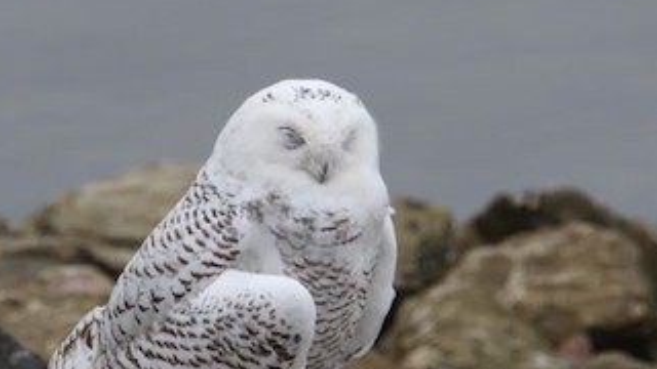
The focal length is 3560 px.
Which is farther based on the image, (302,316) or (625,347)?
(625,347)

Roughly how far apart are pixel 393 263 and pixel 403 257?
14660mm

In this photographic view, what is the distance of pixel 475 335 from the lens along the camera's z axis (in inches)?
1022

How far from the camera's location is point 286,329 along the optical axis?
12.8 metres

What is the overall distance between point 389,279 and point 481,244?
15.5 metres

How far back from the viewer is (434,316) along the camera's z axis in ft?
85.7

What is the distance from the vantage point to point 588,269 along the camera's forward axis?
27.3 m

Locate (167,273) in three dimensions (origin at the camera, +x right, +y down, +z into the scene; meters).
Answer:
(-0.59, 0.33, 13.10)

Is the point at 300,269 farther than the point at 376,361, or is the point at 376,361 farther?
the point at 376,361

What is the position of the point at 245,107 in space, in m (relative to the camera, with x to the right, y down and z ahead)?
(-0.30, -0.28, 12.98)

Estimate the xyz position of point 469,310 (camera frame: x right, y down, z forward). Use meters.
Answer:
(1.05, 0.94, 26.48)

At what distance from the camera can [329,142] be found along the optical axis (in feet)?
41.7

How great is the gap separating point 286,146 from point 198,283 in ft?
2.12

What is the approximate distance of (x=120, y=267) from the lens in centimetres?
2680

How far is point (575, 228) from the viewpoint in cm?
2790

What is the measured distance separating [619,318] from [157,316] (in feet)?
46.4

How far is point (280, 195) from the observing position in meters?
12.8

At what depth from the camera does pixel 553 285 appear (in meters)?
27.0

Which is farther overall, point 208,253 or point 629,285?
point 629,285

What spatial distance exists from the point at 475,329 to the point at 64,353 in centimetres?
1258

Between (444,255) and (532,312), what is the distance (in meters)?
2.01
